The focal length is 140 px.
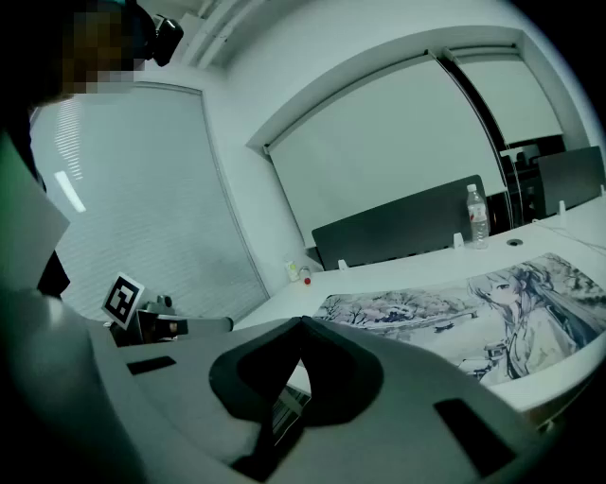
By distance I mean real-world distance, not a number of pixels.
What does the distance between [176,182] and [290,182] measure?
68.4 centimetres

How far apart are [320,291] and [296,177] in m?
0.735

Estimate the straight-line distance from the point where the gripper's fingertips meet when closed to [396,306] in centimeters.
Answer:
35.2

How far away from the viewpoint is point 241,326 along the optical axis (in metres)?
0.529

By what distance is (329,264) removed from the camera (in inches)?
30.37

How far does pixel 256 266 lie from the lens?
762 millimetres

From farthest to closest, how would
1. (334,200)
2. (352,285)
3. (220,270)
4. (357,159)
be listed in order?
(334,200), (357,159), (220,270), (352,285)

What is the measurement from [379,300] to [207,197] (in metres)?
0.882

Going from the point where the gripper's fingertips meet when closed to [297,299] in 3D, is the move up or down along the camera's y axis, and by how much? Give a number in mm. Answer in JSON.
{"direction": "down", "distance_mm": 196}

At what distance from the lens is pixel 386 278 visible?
18.87 inches

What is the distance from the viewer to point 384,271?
0.530 metres

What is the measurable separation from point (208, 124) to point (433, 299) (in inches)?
55.30

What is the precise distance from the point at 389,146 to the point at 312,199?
1.764 ft

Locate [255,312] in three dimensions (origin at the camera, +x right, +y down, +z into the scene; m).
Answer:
(-0.235, 0.332, 0.627)

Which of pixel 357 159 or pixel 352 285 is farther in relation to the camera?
pixel 357 159

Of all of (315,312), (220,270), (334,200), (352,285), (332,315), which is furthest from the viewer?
(334,200)

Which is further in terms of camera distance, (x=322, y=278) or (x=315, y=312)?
(x=322, y=278)

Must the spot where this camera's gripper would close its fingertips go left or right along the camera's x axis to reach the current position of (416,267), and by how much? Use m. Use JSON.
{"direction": "right", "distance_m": 0.424}

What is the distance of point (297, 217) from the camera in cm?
99.7

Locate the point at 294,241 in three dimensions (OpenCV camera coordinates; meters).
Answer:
(-0.066, -0.013, 1.016)

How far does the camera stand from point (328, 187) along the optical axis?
2.703 ft

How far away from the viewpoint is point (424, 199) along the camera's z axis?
0.443 metres

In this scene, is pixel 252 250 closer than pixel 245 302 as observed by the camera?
No

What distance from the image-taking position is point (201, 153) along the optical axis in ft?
2.120

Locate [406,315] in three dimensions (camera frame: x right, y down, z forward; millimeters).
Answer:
(246, 173, 280)

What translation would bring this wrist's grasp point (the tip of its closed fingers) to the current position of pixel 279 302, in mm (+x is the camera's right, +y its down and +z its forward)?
(-108, 228, 531)

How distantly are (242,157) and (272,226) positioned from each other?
51.8 cm
